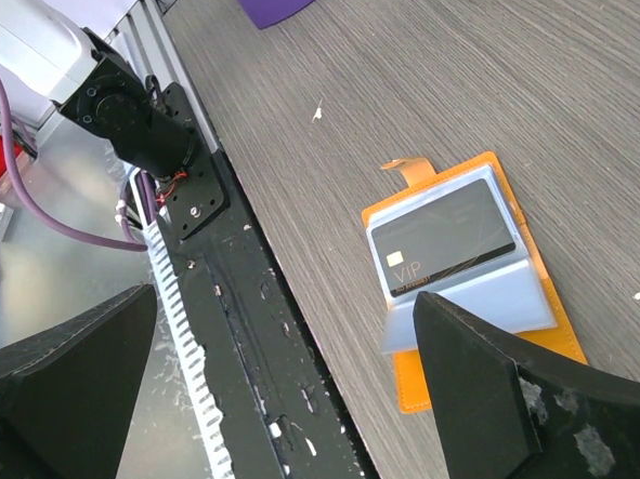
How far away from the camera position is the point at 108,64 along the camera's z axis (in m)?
0.38

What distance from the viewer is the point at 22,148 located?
0.71m

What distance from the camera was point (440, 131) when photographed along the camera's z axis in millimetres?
356

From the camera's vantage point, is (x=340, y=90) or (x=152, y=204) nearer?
(x=340, y=90)

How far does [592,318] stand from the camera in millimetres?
274

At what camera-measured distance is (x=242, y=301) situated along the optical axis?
41.1 centimetres

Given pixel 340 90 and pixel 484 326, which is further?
pixel 340 90

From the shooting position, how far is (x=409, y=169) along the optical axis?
34.9 cm

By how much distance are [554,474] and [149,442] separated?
0.42 meters

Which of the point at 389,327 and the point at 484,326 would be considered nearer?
the point at 484,326

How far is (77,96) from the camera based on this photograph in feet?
1.22

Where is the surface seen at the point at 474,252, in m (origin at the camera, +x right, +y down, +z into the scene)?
(0.098, 0.008, 0.303)

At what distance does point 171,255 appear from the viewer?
0.47 meters

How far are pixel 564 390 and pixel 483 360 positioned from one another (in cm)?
2.7

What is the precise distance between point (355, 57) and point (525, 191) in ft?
0.64

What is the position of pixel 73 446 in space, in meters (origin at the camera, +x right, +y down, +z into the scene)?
(-0.051, 0.042, 0.092)

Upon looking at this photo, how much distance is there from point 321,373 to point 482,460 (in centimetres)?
26.3

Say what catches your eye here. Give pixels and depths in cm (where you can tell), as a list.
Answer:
- purple cable (29, 202)
- black rail (261, 342): 38.9 cm
- dark card (443, 236): 31.6 cm
- card holder (418, 390)
